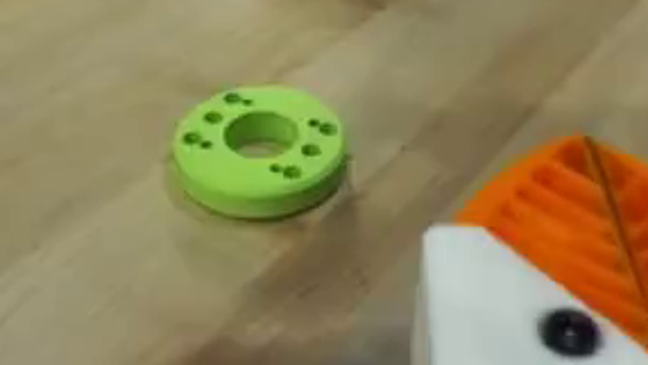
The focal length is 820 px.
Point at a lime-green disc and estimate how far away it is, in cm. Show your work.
Pixel: (259, 146)
Edge pixels: (173, 153), (345, 153)
Apparent size = 345 − 173 = 172 px
Actual size ≈ 8.5 cm
Depth = focal length × actual size ÷ apparent size = 820 × 8.5 ÷ 172 = 40.5 cm
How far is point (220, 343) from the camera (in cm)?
34.5
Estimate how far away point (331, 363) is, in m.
0.340
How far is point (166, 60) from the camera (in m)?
0.505
